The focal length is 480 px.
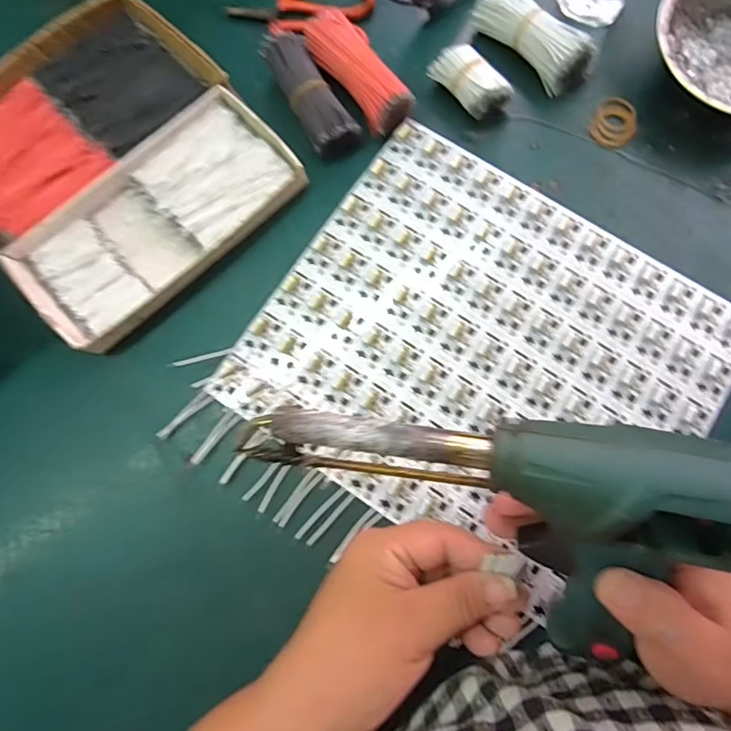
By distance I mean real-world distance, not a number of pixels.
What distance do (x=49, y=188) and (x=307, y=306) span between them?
7.75 inches

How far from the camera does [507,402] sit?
30.7 centimetres

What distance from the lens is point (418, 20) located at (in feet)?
1.168

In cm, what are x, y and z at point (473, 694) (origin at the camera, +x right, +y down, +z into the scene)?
(5.6, 15.8, 24.0)

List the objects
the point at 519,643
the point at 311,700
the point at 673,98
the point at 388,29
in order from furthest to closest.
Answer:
the point at 388,29 → the point at 673,98 → the point at 519,643 → the point at 311,700

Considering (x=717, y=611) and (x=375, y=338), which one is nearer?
(x=717, y=611)

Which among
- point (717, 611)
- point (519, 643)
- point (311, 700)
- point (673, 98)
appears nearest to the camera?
point (717, 611)

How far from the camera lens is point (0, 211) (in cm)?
35.7

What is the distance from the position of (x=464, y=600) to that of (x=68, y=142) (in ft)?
1.281

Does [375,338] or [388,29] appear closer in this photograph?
[375,338]

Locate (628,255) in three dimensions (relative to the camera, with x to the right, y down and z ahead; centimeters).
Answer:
(18.6, -7.7, 30.5)

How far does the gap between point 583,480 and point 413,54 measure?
13.64 inches

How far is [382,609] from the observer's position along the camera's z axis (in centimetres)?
22.0

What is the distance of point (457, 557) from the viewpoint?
233 mm

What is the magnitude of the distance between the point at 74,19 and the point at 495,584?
0.466 m

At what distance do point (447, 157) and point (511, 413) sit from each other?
190mm

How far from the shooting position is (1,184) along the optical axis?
1.184ft

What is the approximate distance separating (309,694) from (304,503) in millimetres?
117

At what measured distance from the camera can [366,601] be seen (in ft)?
0.730

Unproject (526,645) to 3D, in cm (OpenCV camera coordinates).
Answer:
(9.8, 16.3, 28.3)

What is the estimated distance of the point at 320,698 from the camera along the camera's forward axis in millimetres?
210

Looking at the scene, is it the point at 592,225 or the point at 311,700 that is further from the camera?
the point at 592,225

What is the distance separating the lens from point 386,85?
1.038 feet
